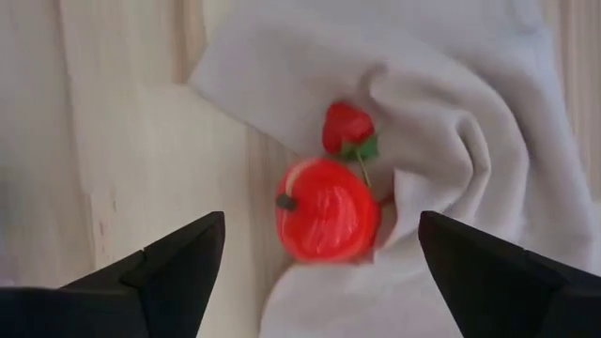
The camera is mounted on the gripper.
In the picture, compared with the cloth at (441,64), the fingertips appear lower.
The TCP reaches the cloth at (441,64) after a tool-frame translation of 0.071 metres right, 0.052 metres up and 0.086 metres forward.
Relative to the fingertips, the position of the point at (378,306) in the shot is lower.
